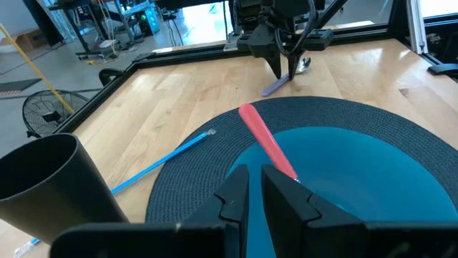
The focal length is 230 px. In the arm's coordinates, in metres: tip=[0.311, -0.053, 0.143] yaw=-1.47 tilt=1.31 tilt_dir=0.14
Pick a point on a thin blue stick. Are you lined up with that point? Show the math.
Thin blue stick: pixel (196, 140)
Where the gripper would land if lowered vertically: below the image
Offset right in the image: about -0.084 m
Offset up in the image: about 0.217 m
Image right, in the arm's axes = (cos(yaw), sin(yaw)) = (cos(-1.47), sin(-1.47)) = (0.101, -0.995)
Image up, in the arm's axes = (-sin(yaw), cos(yaw)) = (0.995, 0.101)
Move = offset right * image right + offset up * image up = -0.084 * (0.101, -0.995) + 0.217 * (0.995, 0.101) = (0.207, 0.105) m
Target = tip + move = (0.311, -0.053) + (0.207, 0.105) = (0.518, 0.052) m
Length of the move = sqrt(0.207^2 + 0.105^2) = 0.232 m
Lined up (within 0.02 m)? 0.232 >= 0.02, so no
